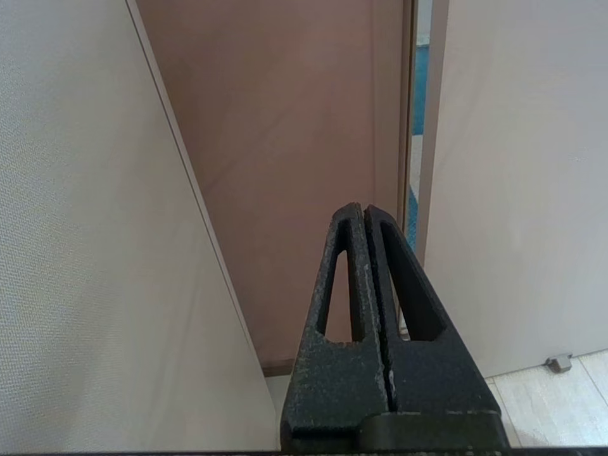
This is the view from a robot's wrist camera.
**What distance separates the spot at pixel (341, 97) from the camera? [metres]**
Its depth is about 0.540 m.

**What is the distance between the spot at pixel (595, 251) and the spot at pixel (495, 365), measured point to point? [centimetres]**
About 33.3 cm.

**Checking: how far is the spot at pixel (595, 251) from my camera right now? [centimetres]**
63.5 cm from the camera.

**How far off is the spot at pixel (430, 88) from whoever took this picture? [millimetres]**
It's roughly 459 mm from the lens.

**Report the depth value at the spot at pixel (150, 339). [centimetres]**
Somewhere near 34.6 cm.

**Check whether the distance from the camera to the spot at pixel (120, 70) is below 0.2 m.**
No

